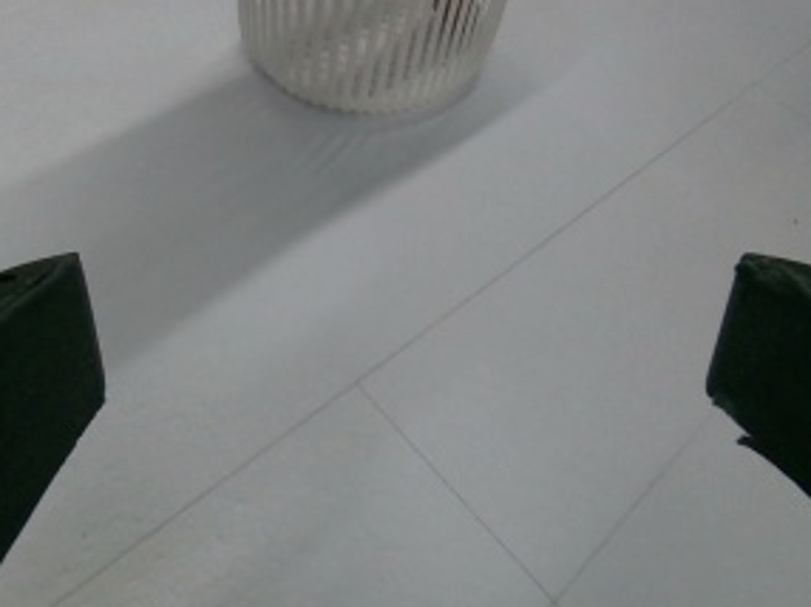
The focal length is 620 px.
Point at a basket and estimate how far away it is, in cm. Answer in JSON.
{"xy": [375, 46], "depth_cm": 24.6}
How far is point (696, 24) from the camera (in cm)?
36.9
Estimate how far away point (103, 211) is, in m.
0.23
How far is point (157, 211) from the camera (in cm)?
23.7
